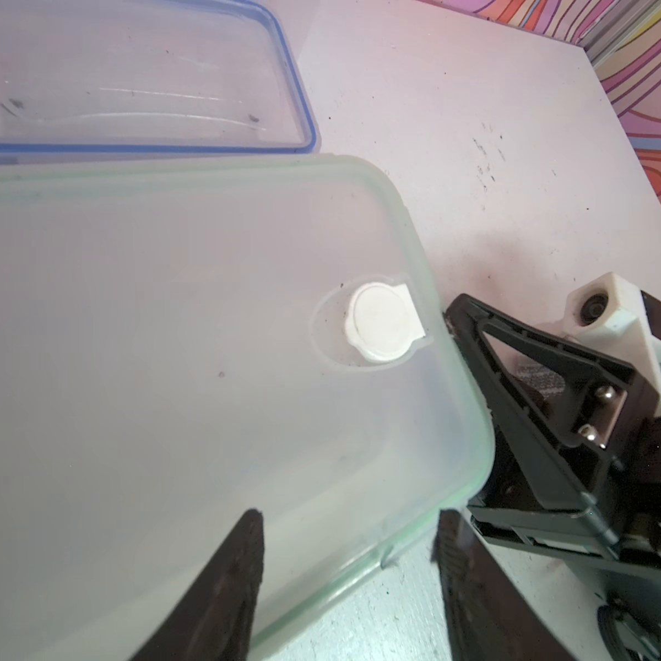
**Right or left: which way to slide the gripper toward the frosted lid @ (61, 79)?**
left

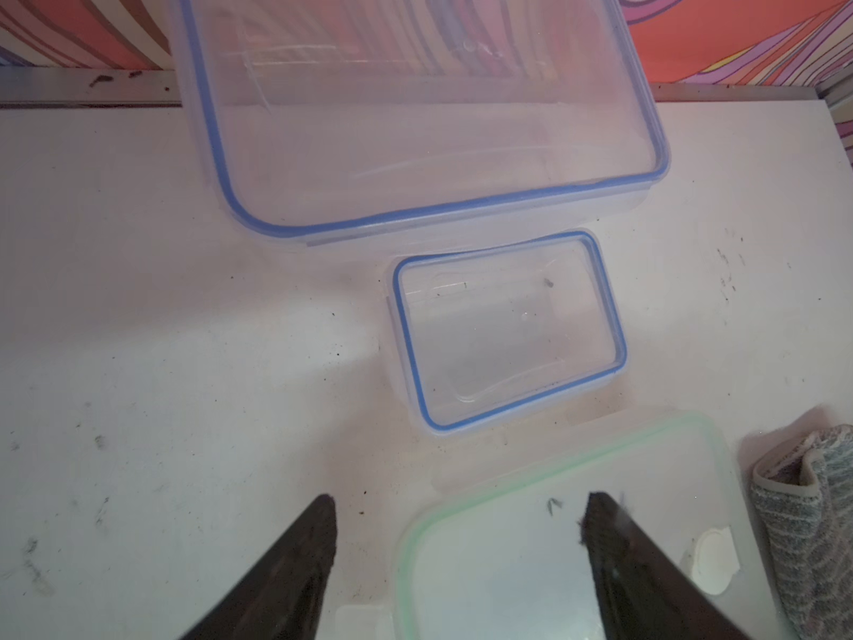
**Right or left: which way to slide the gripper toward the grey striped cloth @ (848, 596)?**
right

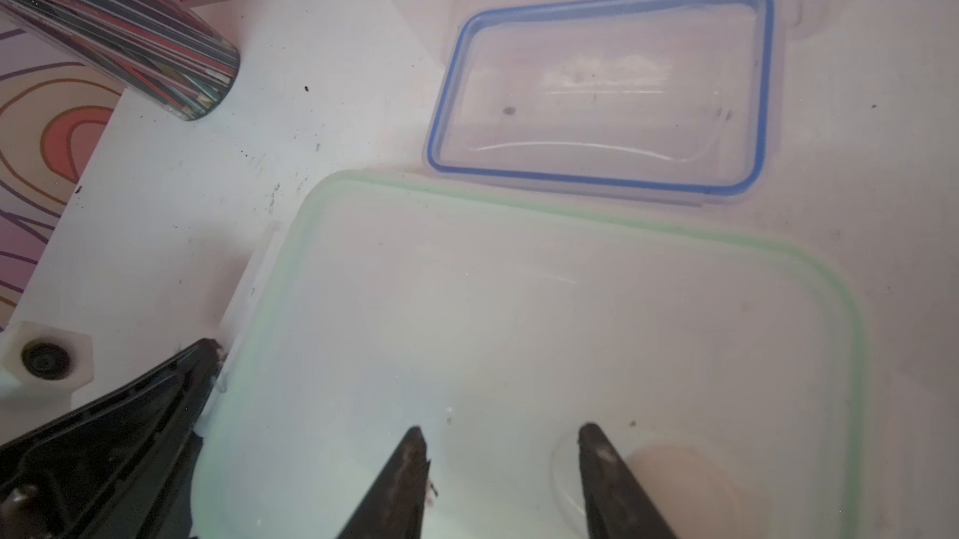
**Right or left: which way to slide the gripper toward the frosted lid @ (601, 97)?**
right

